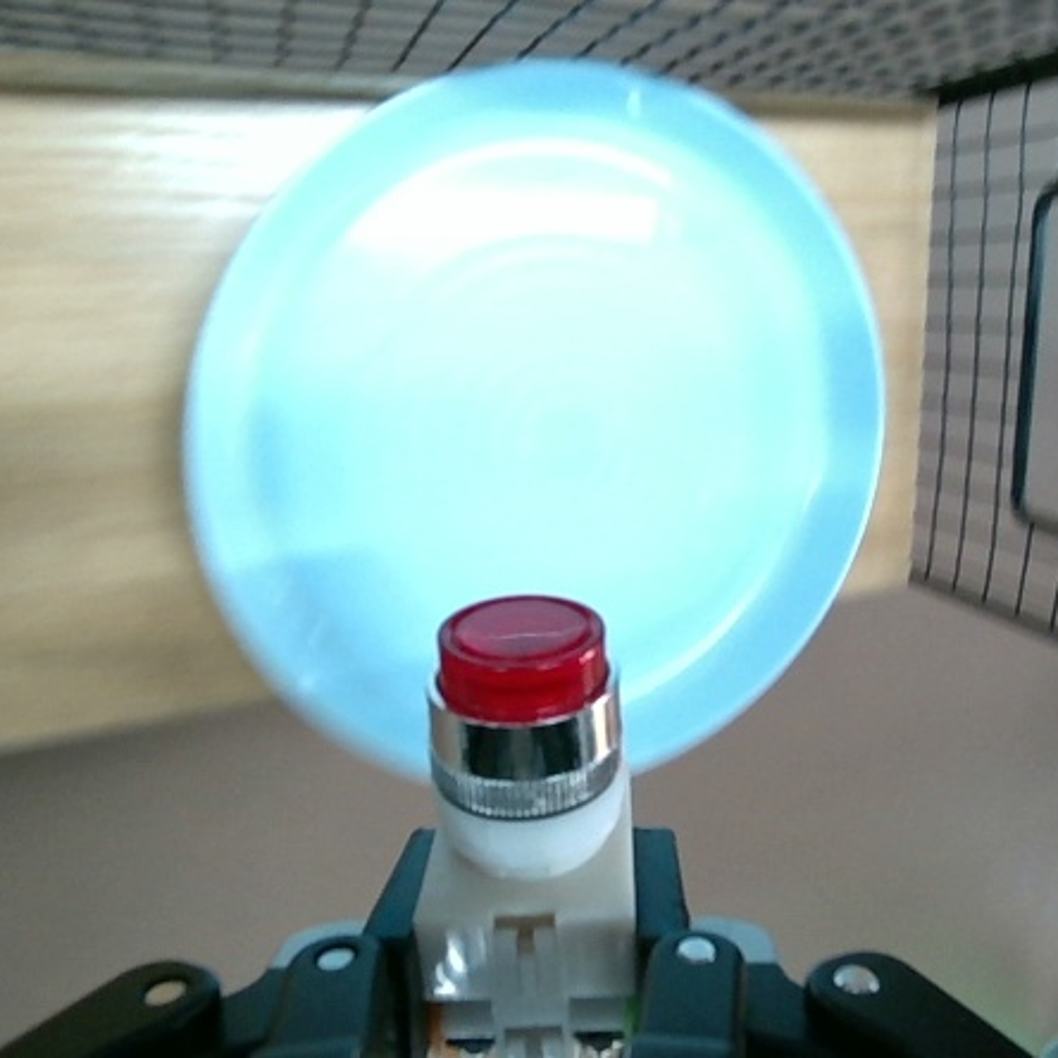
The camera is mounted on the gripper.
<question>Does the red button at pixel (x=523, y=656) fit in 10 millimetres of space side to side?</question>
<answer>Nope.</answer>
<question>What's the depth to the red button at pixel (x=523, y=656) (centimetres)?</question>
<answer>11.8 centimetres.</answer>
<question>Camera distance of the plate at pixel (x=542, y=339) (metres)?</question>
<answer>0.249 metres.</answer>
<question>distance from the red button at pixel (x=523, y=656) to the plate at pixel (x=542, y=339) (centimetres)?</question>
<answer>14.8 centimetres.</answer>
